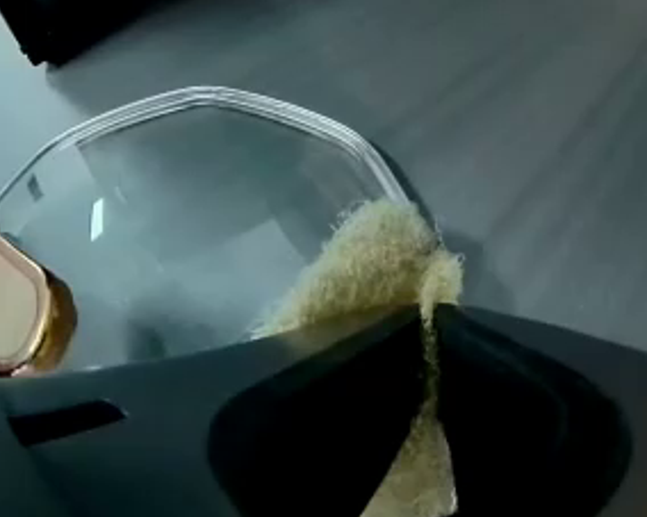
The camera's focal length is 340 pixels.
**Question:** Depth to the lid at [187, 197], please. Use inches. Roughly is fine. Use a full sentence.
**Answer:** The lid at [187, 197] sits 7 inches from the camera.

